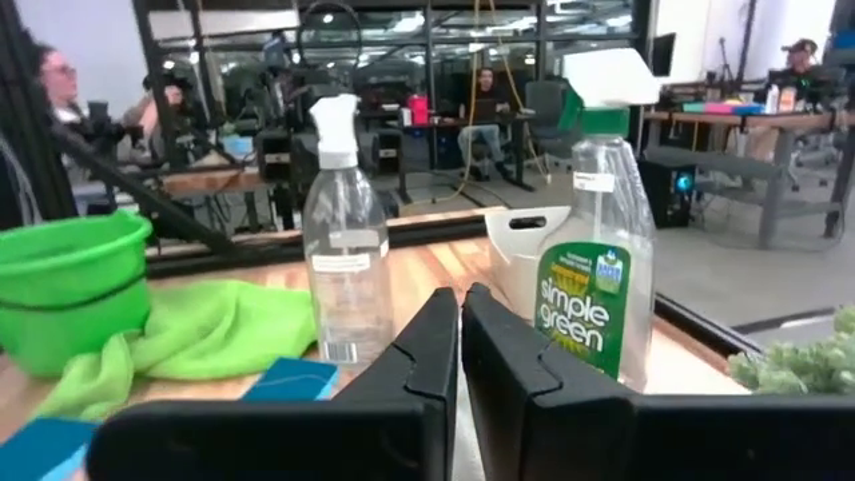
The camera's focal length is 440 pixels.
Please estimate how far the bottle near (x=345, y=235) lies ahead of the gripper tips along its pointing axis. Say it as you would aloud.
twenty-six centimetres
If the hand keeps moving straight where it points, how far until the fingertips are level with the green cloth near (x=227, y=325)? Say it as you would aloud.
thirty-two centimetres
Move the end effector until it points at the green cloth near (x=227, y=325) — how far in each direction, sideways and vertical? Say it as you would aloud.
twenty-three centimetres to the left, twenty-one centimetres down
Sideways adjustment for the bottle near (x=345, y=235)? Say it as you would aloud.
eight centimetres to the left
